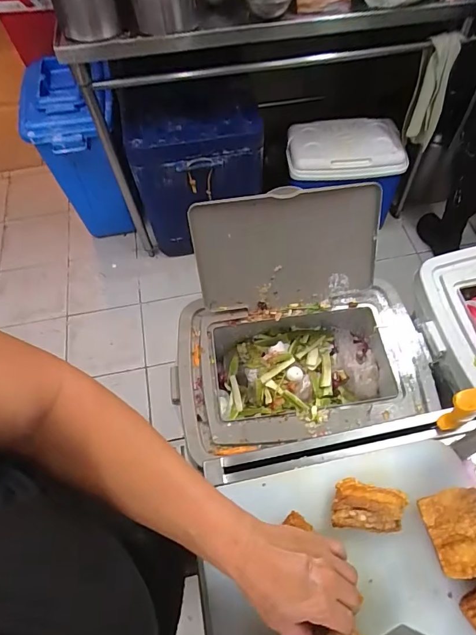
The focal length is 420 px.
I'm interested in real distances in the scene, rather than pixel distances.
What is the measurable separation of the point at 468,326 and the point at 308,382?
0.35m

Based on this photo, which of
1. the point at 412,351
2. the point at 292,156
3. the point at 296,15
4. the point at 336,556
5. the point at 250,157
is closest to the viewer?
the point at 336,556

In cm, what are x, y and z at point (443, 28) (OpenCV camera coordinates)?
(62.4, -86.8, 129.0)

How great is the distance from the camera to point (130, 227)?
1.86 meters

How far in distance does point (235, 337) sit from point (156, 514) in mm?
643

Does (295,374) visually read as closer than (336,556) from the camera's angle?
No

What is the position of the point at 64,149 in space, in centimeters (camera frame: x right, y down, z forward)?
(-59.7, -57.5, 151.2)

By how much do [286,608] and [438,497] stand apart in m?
0.21

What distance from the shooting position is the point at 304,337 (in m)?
0.99

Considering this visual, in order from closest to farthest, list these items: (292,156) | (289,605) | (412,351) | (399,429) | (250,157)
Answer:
(289,605)
(399,429)
(412,351)
(250,157)
(292,156)

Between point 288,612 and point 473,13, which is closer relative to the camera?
point 288,612

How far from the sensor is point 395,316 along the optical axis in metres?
0.86

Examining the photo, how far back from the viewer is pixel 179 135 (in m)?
1.42

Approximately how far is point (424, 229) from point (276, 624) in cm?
177.7

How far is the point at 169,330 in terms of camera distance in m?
1.68

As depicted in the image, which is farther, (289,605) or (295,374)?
(295,374)

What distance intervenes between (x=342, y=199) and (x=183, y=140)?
2.749 feet

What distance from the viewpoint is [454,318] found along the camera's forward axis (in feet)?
2.81

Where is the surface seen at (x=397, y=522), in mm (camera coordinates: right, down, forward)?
(184, 236, 459)

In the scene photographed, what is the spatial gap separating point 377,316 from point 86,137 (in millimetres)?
1224

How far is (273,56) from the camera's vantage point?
4.288ft

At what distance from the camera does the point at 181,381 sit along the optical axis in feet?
2.73

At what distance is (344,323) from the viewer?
101.9 centimetres
